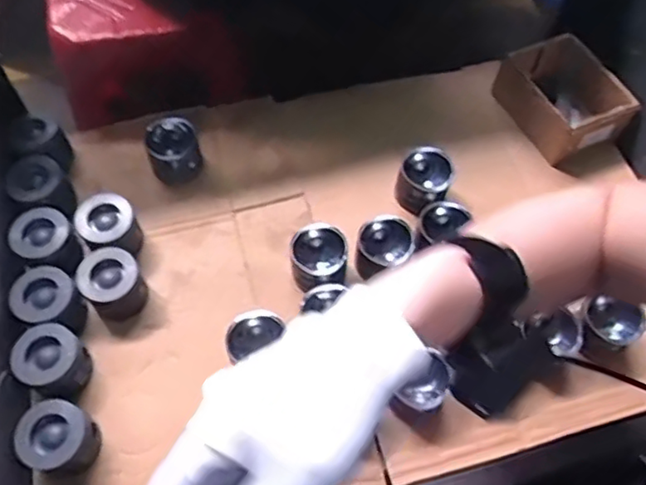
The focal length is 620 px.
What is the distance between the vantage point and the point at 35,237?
912mm

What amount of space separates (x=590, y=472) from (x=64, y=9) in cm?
103.1

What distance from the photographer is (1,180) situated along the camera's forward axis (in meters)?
0.91

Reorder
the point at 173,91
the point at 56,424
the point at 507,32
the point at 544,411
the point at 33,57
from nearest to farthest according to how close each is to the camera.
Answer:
the point at 56,424, the point at 544,411, the point at 173,91, the point at 507,32, the point at 33,57

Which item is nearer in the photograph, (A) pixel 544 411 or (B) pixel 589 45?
(A) pixel 544 411

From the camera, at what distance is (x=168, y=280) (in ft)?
3.13

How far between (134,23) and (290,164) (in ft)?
1.14

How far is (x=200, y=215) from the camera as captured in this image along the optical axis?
3.323 ft

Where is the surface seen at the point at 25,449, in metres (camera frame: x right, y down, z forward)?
(-0.370, 0.258, 0.767)

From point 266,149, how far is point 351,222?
0.659 feet

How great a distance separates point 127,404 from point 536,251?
26.22 inches

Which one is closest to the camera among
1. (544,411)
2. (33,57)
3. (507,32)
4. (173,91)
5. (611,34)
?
(544,411)

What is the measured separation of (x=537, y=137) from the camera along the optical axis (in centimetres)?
107.5

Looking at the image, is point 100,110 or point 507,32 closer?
point 100,110

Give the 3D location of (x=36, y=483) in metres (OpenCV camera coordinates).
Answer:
(-0.364, 0.307, 0.784)

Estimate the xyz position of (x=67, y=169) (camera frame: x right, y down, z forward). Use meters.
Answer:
(-0.426, -0.121, 1.028)

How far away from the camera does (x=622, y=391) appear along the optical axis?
2.840 feet

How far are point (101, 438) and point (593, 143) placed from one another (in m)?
0.90

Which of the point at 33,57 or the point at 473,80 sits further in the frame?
the point at 33,57

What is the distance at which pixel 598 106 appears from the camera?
43.74 inches

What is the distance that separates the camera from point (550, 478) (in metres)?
0.47

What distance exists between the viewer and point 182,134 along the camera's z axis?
100.4 cm

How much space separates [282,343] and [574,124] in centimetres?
84.6
